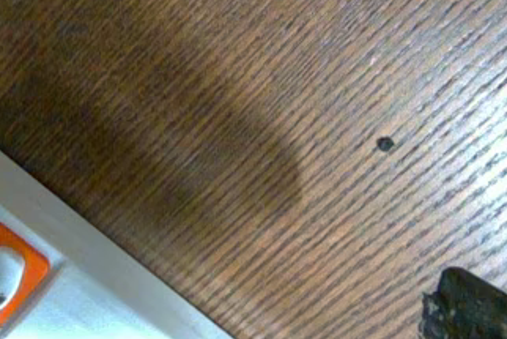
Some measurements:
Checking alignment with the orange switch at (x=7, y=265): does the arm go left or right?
left
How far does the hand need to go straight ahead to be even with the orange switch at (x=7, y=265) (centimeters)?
0.7 centimeters
